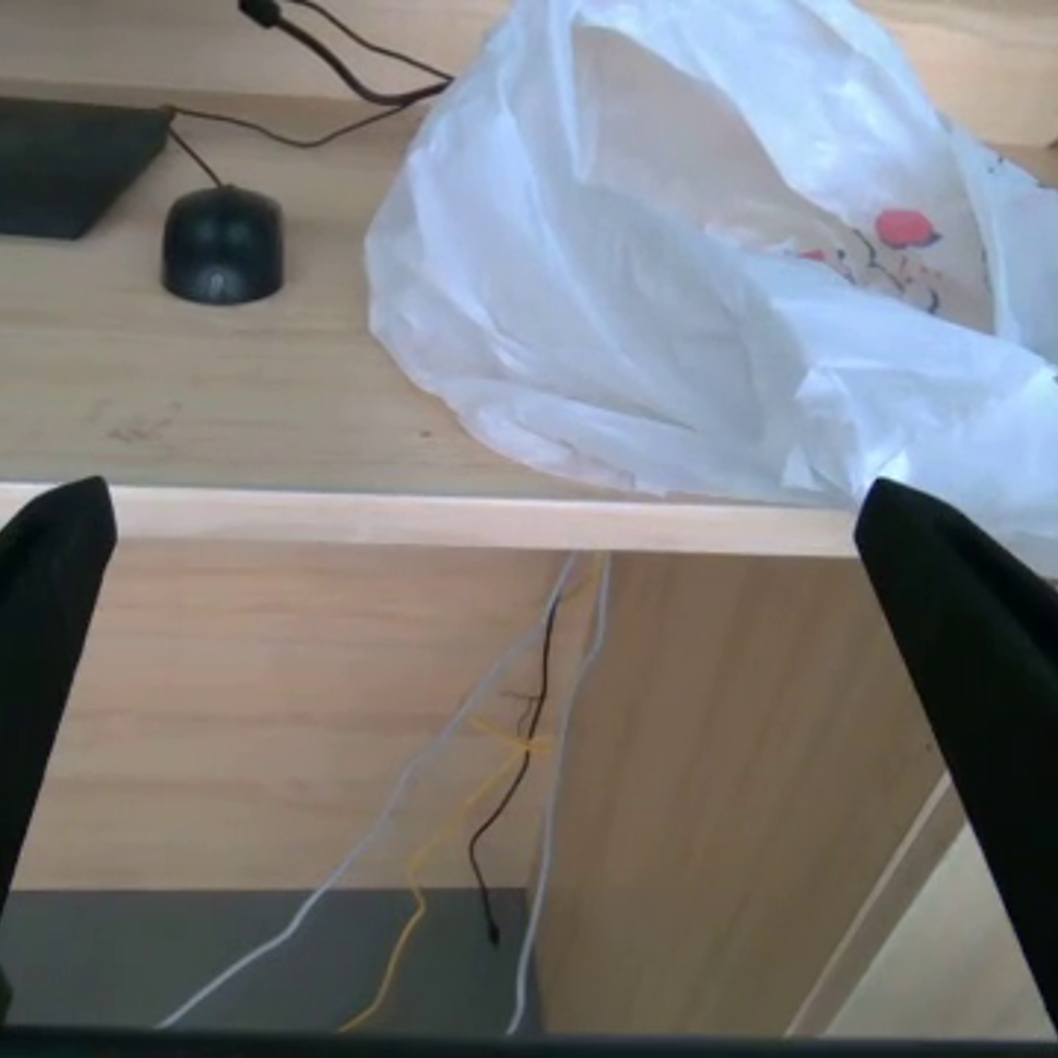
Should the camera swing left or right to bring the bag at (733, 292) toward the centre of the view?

right

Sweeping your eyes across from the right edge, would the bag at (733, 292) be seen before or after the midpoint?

before

